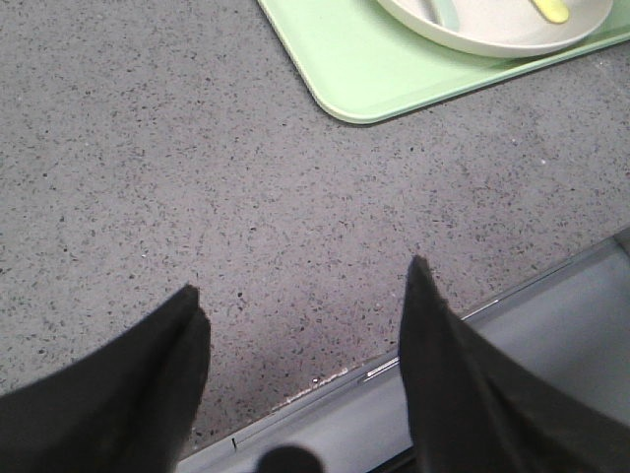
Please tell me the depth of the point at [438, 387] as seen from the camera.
Looks like 9.6 centimeters.
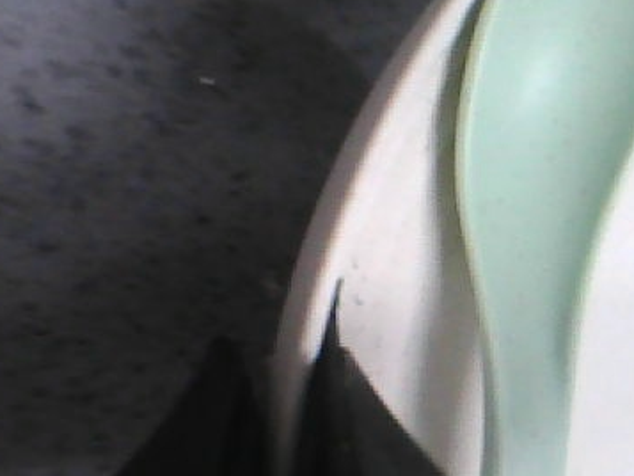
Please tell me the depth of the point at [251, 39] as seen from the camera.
Looks like 18.4 centimeters.
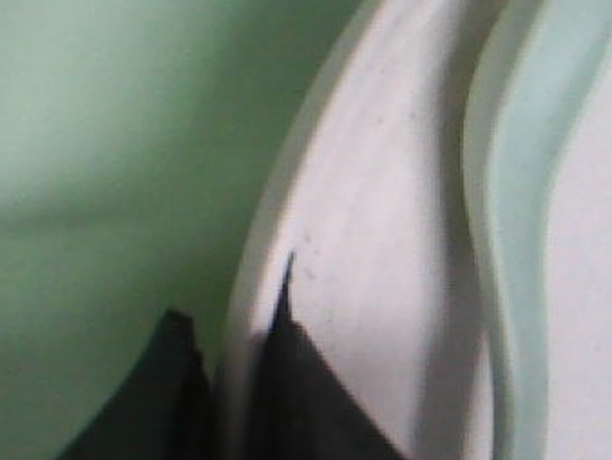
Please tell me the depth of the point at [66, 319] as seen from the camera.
Looks like 14.5 centimeters.
